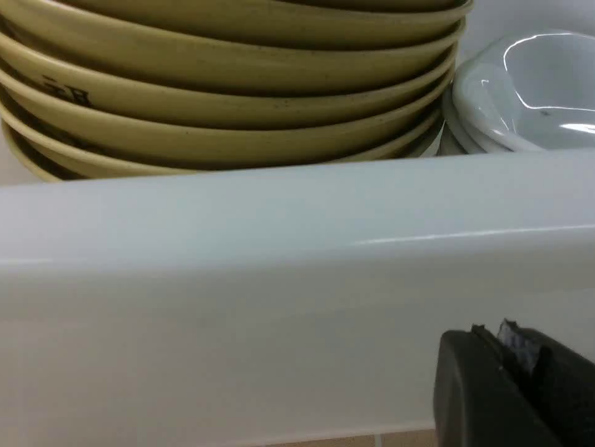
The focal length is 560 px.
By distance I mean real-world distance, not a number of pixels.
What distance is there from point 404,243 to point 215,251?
0.046 metres

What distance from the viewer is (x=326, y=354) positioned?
168mm

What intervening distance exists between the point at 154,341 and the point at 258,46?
10.0 cm

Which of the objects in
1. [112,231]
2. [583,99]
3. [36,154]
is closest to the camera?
[112,231]

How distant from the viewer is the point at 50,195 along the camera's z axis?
142 mm

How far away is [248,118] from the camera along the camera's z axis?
0.201m

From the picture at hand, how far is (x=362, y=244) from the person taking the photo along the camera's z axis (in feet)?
0.449

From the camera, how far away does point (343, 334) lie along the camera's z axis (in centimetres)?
16.0

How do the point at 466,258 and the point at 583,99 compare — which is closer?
the point at 466,258

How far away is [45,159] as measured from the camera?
21.9cm

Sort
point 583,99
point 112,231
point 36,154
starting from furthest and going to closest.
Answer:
point 583,99 > point 36,154 > point 112,231

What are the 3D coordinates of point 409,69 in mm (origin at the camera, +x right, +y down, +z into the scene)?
(43, -60, 221)

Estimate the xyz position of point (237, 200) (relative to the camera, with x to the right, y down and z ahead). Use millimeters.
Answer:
(-15, -6, 144)

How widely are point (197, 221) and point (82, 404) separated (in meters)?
0.082

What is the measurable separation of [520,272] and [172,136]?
0.121m

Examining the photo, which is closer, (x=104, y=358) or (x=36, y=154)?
(x=104, y=358)

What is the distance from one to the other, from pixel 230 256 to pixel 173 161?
0.084m

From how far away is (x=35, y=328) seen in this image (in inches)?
5.52

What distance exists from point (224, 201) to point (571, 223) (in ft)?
0.286

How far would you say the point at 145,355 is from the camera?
0.156 m

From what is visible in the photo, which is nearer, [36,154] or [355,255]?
[355,255]

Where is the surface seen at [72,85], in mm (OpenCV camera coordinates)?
(-77, -47, 191)

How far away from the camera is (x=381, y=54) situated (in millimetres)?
204
